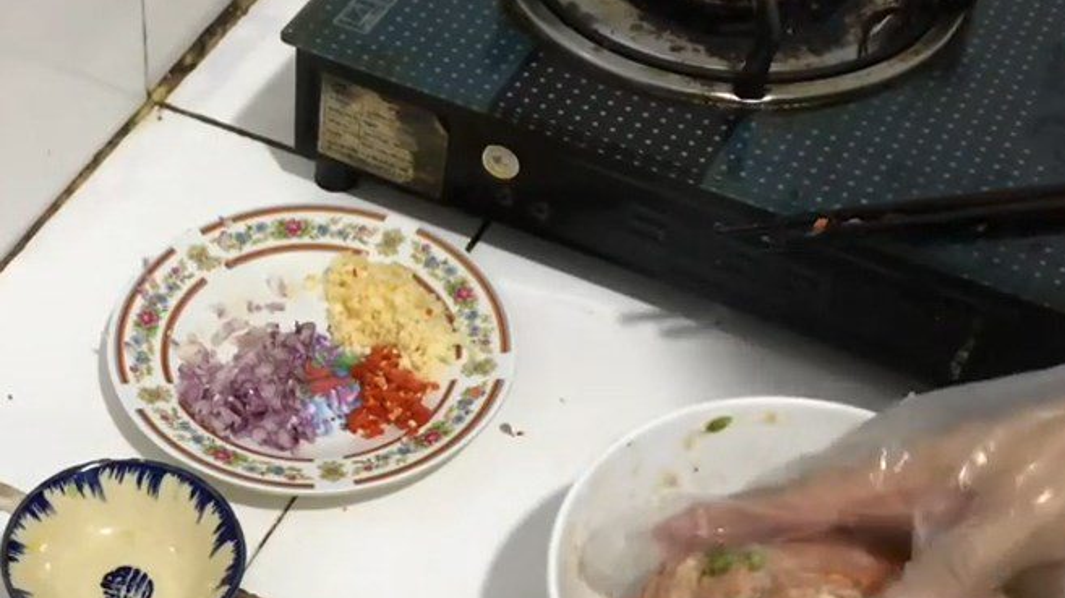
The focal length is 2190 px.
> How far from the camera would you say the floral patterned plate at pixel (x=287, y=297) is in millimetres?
961
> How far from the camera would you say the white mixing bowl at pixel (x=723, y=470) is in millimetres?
894
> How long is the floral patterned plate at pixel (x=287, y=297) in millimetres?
173
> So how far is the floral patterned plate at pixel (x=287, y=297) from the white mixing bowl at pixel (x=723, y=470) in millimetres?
215
